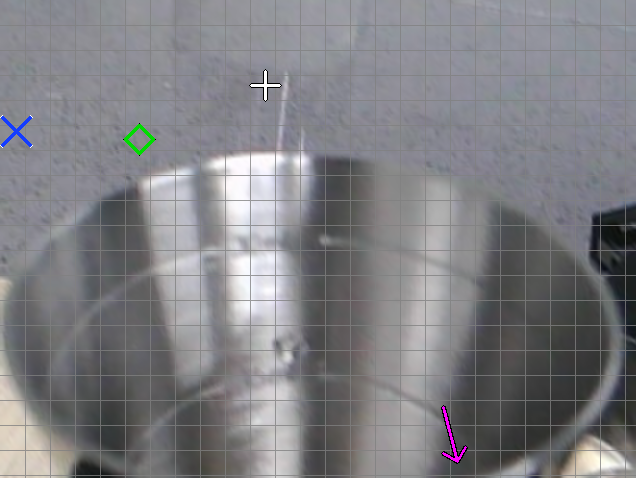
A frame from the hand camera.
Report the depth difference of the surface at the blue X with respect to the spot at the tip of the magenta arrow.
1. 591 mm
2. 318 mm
2
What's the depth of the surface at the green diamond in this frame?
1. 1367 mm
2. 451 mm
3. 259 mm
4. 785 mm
2
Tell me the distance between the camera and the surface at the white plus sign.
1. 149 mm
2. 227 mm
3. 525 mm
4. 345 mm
3
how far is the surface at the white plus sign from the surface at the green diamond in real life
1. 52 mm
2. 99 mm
2
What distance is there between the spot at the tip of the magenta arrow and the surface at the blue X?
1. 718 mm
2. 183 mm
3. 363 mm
3
